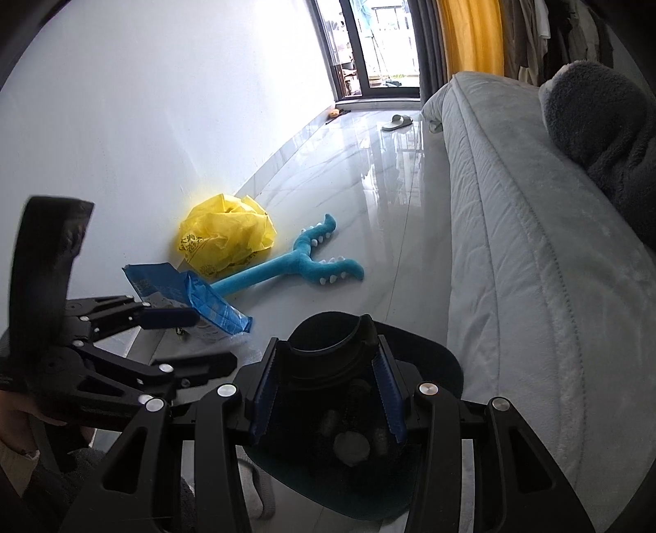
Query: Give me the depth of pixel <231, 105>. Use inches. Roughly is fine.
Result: It's about 34 inches away.
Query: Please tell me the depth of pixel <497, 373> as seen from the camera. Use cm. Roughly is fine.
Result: The camera is 15 centimetres from pixel <497, 373>.
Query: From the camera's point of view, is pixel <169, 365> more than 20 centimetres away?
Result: No
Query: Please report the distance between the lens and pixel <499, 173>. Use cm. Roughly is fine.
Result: Depth: 22 centimetres.
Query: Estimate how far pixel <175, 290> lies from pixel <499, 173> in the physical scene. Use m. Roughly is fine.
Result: Straight line: 0.58 metres.
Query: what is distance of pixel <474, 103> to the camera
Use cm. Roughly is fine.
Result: It's about 39 centimetres away.
